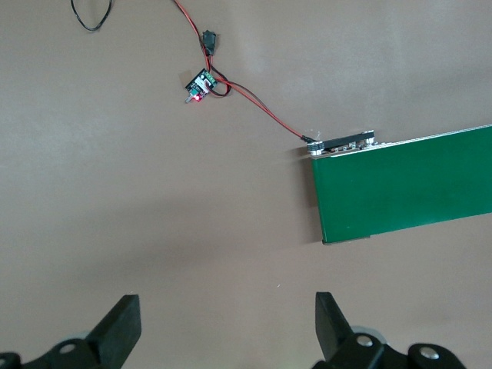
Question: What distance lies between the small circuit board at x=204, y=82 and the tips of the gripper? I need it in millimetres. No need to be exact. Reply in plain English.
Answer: The gap is 446 mm.

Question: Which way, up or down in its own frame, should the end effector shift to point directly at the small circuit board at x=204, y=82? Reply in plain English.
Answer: Move the gripper up.

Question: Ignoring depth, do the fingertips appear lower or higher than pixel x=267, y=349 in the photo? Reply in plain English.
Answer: In the photo, the fingertips appear higher than pixel x=267, y=349.

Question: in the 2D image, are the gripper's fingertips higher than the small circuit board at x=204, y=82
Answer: No.

